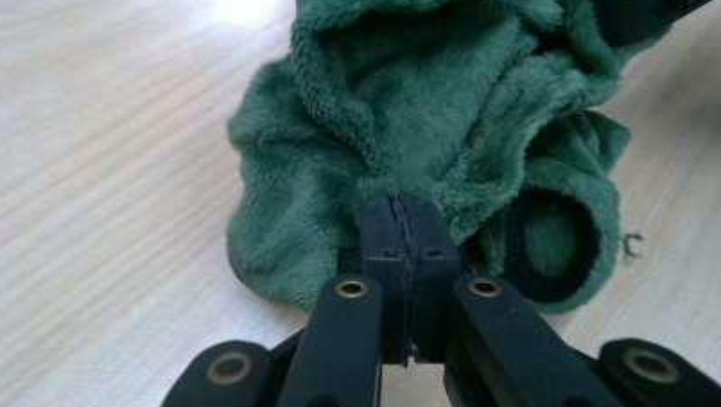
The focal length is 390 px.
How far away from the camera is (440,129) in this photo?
0.106 m

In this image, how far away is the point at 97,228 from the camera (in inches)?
6.07

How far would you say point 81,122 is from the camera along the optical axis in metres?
0.176

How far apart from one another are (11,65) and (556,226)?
25.8 centimetres

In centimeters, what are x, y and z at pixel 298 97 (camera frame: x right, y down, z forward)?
(-1.7, -2.9, 10.8)

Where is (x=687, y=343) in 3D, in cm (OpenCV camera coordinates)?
(12.8, 5.5, 15.3)

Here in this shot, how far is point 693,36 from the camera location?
239 millimetres

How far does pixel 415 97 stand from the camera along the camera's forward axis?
12.5 cm

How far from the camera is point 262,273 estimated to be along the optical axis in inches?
4.23

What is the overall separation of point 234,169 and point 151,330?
0.236ft

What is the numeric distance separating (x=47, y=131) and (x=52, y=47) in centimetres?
5.5

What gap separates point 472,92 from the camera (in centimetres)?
12.9

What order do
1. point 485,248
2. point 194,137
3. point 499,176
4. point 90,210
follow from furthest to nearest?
point 194,137 → point 90,210 → point 485,248 → point 499,176

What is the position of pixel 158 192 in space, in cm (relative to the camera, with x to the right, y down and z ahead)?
(-8.6, -0.5, 16.3)

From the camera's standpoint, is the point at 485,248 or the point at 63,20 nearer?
the point at 485,248

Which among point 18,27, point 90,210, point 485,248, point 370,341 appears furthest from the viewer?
point 18,27

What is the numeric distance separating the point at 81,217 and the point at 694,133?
0.968 feet

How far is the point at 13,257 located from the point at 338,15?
0.154 metres

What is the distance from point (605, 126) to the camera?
0.156 metres

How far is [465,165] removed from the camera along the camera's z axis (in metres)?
0.111

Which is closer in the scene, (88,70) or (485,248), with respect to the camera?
(485,248)

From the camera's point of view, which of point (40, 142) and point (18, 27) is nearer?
point (40, 142)

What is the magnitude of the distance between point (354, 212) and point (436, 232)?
0.089 feet
